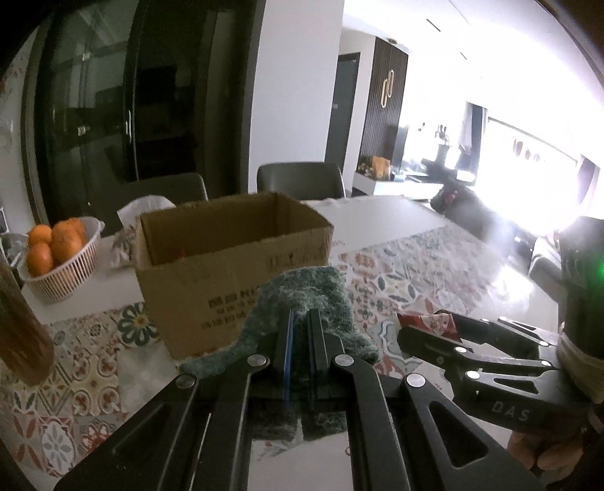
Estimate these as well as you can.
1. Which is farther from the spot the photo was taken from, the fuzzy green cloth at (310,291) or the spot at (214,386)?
the fuzzy green cloth at (310,291)
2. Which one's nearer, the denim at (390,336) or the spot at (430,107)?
not found
